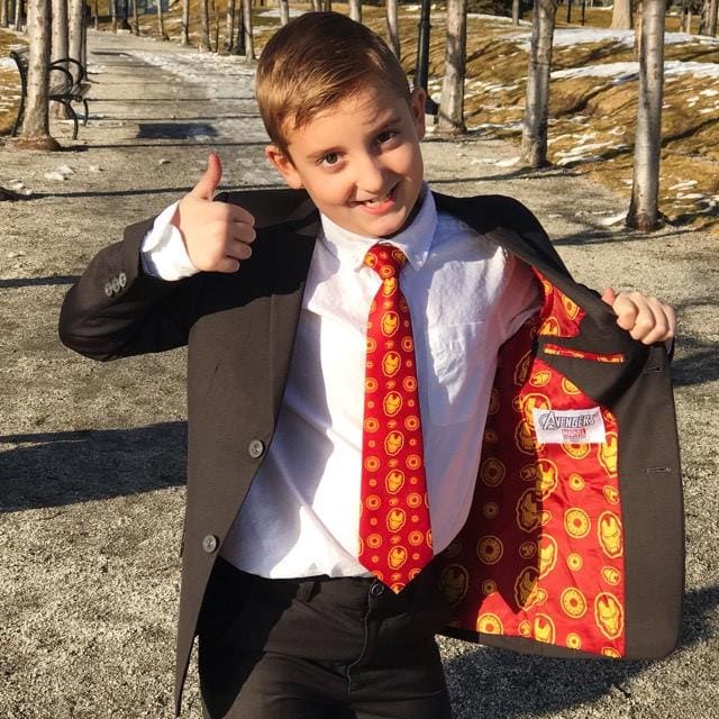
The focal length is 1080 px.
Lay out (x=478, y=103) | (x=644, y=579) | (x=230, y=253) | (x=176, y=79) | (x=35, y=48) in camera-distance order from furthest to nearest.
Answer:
(x=176, y=79) → (x=478, y=103) → (x=35, y=48) → (x=644, y=579) → (x=230, y=253)

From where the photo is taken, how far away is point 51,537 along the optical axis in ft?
16.1

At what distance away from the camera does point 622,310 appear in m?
2.12

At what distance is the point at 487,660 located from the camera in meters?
4.03

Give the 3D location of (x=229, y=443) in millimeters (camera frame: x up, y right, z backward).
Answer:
(-156, -241, -2012)

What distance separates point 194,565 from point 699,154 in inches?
618

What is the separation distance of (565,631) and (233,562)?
30.3 inches

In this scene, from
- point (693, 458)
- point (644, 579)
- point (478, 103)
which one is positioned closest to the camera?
point (644, 579)

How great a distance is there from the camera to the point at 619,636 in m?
2.34

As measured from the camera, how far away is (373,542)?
81.6 inches

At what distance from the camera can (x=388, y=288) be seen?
2092 mm

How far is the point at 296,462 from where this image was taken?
2.14 m

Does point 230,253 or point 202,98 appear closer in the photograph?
point 230,253

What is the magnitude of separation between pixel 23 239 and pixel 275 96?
9223 millimetres

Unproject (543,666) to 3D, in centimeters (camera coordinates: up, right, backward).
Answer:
(-114, 68, -400)

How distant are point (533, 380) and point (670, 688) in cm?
204

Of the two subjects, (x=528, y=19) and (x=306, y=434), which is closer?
(x=306, y=434)

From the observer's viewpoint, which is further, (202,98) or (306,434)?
(202,98)

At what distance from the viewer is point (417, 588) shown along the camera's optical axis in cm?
218

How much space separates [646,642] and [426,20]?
21308 mm

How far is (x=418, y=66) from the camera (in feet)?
76.5

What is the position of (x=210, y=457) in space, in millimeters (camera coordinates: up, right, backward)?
(-185, -280, -2031)

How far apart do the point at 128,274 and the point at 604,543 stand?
3.85ft
